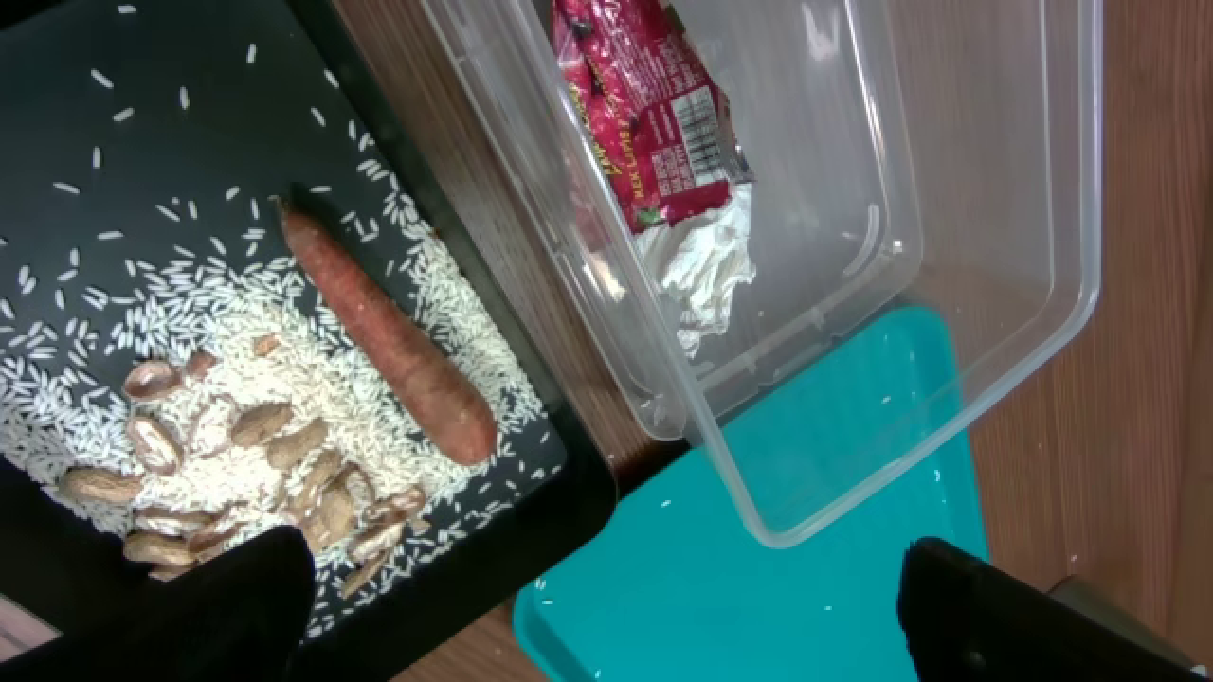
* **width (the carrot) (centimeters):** 2.0
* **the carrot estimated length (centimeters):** 11.9
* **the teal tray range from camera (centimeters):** 37.5
